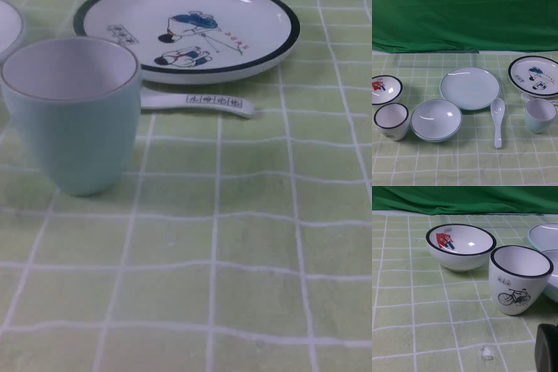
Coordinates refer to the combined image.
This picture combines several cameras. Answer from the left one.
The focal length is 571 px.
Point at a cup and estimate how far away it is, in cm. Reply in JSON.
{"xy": [72, 114], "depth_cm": 28.4}
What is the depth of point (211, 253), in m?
0.302
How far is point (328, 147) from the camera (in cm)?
38.3
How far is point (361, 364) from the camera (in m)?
0.253
